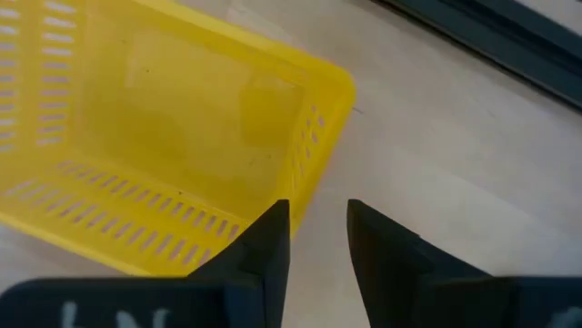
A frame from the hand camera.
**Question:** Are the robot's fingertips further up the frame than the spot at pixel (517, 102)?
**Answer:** Nope.

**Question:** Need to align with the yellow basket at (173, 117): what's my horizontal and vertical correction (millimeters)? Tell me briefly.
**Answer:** You'd go 75 mm to the left and 23 mm up.

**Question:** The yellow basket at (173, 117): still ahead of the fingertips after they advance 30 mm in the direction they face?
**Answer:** Yep.

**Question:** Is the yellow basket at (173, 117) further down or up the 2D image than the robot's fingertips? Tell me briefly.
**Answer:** In the 2D image, the yellow basket at (173, 117) appears further up.

